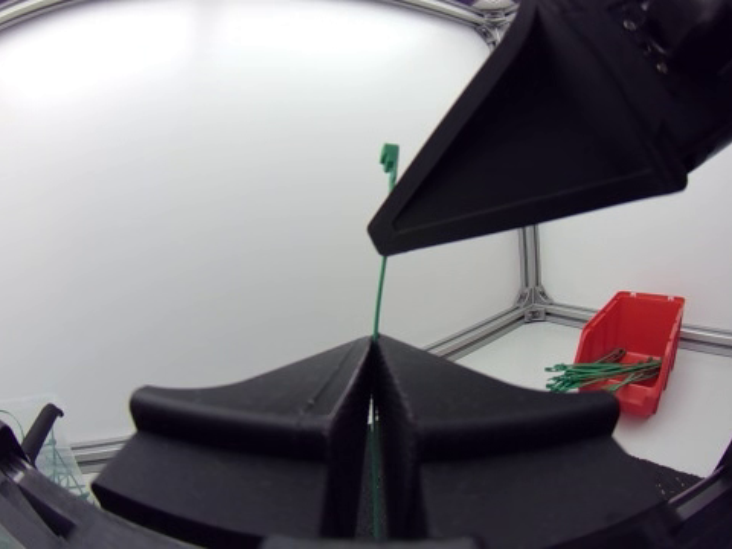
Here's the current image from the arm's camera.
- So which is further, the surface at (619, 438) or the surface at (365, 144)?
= surface at (365, 144)
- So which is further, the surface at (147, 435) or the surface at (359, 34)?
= surface at (359, 34)
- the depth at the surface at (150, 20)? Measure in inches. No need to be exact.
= 14
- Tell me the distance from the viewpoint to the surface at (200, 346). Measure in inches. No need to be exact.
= 19
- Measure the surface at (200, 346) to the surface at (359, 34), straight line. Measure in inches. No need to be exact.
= 25
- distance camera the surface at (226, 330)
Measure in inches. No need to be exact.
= 20
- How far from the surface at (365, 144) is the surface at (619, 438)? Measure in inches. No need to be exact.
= 24
